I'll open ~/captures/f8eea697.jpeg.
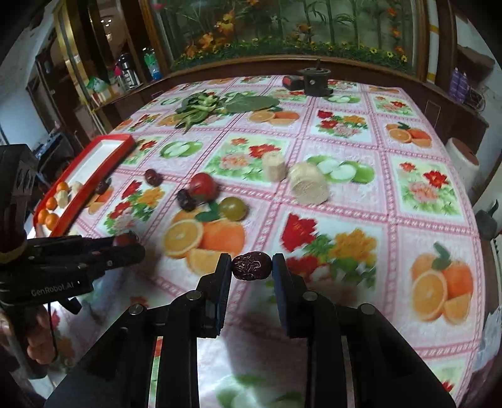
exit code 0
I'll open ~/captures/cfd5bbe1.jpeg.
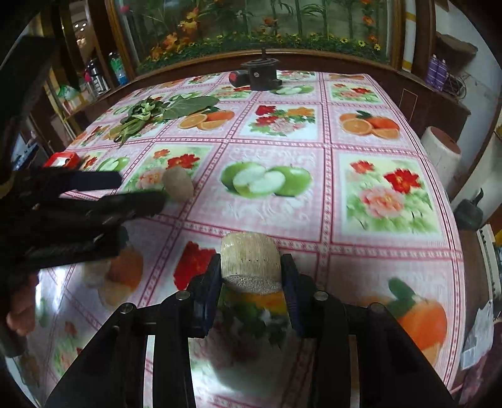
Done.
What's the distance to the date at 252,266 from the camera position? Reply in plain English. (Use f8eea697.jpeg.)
That's 112 millimeters.
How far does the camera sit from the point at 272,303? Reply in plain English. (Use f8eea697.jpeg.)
That's 135 millimeters.
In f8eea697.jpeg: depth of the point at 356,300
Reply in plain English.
I'd say 120 millimeters.
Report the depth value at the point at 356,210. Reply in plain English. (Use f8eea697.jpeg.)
169 millimeters or so.
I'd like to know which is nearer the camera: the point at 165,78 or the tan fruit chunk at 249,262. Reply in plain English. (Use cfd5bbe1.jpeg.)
The closer one is the tan fruit chunk at 249,262.
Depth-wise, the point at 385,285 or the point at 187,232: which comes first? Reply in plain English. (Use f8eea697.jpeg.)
The point at 385,285 is closest.
